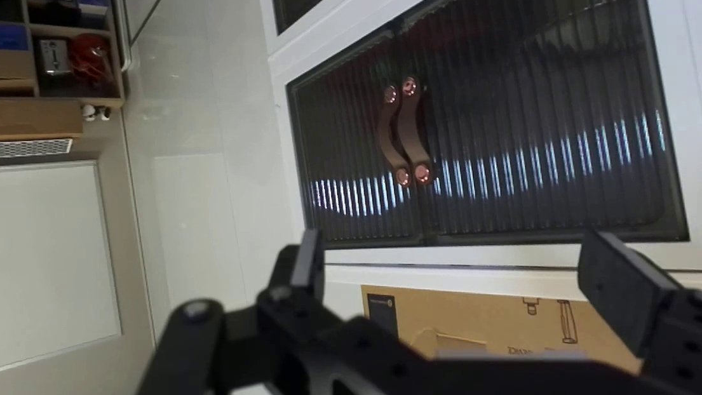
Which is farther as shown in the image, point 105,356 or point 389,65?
point 105,356

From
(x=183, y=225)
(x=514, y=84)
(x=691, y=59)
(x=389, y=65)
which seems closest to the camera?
(x=691, y=59)

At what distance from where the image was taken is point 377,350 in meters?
0.089

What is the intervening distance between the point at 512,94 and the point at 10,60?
232.4 centimetres

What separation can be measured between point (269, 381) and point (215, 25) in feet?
4.786

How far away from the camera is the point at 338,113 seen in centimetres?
49.4

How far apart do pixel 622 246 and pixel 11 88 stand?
243.9 cm

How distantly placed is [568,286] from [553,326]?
0.052 m

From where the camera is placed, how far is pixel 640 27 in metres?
0.263

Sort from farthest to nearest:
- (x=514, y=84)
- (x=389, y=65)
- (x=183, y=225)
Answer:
(x=183, y=225)
(x=389, y=65)
(x=514, y=84)

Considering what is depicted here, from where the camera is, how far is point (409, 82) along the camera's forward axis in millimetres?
399

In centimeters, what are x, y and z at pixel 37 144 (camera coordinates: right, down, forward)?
(-135.4, -23.0, 204.6)

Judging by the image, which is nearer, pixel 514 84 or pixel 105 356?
pixel 514 84

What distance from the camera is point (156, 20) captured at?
72.62 inches

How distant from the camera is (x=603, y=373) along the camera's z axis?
0.299 ft

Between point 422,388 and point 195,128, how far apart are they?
1.700 meters

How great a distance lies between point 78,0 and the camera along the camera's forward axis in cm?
218.0

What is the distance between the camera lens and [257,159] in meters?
1.299

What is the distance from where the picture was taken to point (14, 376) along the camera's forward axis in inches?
81.35

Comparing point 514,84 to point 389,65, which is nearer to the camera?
point 514,84

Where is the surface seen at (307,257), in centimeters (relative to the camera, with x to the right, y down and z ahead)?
(-1.3, 1.8, 13.7)

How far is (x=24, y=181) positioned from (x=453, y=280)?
233.3cm

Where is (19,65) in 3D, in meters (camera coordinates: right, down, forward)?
(-1.404, -0.560, 2.008)
